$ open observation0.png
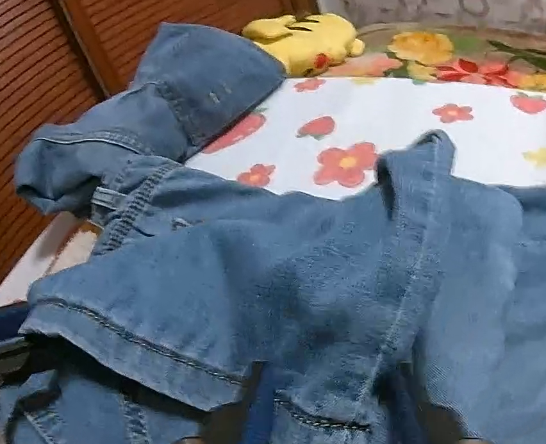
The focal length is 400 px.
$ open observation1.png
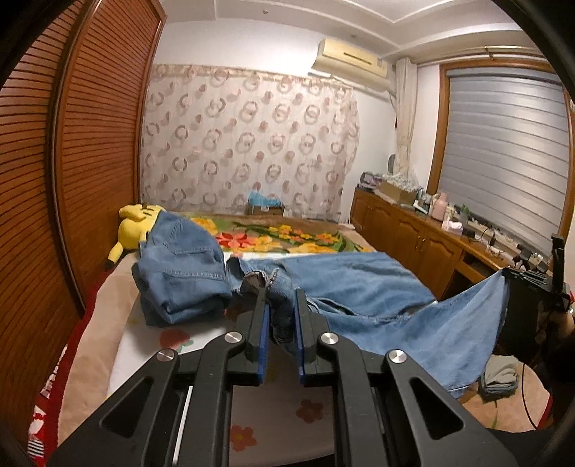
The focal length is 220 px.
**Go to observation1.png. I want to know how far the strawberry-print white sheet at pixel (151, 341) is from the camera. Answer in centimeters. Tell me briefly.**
Around 26.3 cm.

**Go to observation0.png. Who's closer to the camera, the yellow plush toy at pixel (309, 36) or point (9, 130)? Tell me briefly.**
I'd say point (9, 130).

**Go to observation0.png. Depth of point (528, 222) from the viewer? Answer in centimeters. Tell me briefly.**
Maybe 19.0 cm.

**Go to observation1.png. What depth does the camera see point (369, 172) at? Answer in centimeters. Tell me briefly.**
I'd estimate 227.4 cm.

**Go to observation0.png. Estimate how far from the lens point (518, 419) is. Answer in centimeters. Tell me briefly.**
12.0 cm, roughly.

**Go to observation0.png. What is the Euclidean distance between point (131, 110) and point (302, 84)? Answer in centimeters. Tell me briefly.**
Somewhere around 19.6 cm.

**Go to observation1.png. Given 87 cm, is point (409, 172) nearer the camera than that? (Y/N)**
N.

